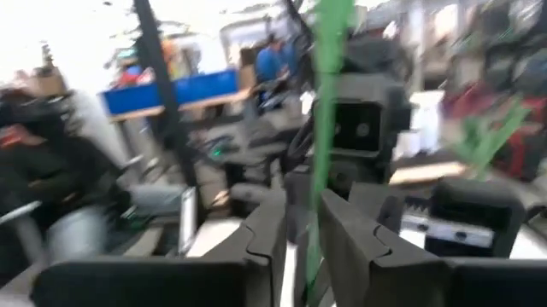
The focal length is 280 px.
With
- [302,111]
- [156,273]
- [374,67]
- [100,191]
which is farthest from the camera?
[302,111]

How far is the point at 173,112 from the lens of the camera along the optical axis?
64.9 centimetres

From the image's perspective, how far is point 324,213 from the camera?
0.318 feet

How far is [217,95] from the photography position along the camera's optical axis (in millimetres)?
2539

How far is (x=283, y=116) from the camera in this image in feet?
4.298

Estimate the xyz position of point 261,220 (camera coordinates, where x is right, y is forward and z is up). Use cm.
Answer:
(-0.5, 8.1, -1.9)

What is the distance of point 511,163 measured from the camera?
2210 millimetres

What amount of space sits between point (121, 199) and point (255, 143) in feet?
1.841

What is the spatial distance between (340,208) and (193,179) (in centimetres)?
69.1

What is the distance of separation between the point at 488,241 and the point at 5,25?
13.085 feet

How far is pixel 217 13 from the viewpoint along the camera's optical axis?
3502 mm

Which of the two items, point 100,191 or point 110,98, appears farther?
point 110,98

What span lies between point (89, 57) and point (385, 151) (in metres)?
3.856

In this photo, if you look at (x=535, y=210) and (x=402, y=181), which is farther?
(x=402, y=181)

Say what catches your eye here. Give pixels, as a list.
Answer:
- stem [318, 128]

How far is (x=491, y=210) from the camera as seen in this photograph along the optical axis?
150 millimetres

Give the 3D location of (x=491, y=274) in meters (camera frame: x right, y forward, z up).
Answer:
(0.027, 0.034, -0.015)

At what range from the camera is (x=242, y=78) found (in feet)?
8.782
